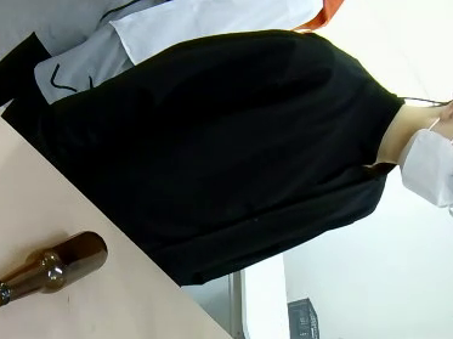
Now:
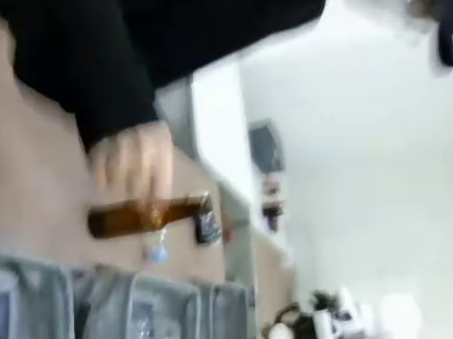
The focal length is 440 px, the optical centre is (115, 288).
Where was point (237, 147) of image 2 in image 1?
[279, 330]
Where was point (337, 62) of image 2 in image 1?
[374, 238]
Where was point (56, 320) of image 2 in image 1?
out of view
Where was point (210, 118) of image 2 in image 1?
[257, 302]
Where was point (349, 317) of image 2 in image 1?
out of view
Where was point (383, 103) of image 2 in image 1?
[416, 276]
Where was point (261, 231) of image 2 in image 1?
out of view
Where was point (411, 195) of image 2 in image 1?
out of view
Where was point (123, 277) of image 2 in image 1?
out of view
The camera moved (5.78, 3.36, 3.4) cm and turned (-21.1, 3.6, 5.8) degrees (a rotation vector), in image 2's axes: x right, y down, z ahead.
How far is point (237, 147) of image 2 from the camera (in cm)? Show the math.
Match in image 1: (279, 330)
Lens distortion: too large to triangulate
Estimated depth ≈ 158.5 cm
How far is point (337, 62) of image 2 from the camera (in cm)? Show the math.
Match in image 1: (374, 238)
Lens distortion: too large to triangulate
Estimated depth ≈ 241.5 cm
